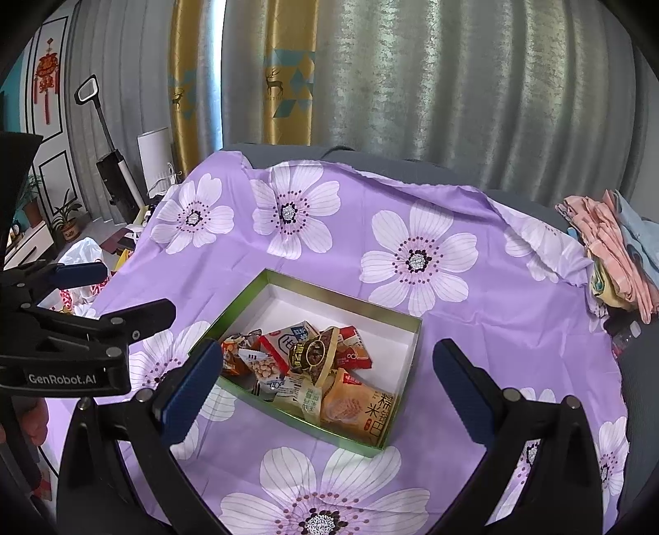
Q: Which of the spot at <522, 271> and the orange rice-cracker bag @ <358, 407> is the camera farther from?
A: the spot at <522, 271>
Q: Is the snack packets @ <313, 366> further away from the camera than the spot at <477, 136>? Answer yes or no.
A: no
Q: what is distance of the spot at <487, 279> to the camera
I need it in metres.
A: approximately 0.425 metres
